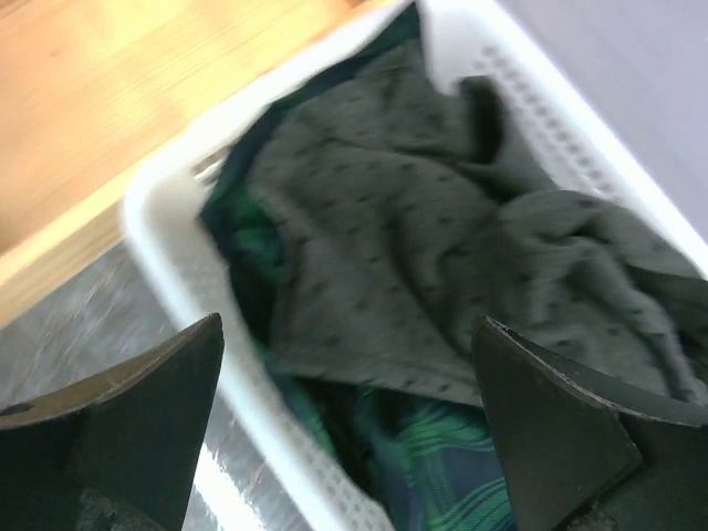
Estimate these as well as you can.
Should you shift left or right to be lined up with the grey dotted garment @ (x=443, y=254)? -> I'd say right.
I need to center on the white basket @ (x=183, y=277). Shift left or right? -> The answer is left.
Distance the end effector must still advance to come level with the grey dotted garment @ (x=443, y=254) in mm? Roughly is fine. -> About 60 mm along the axis.
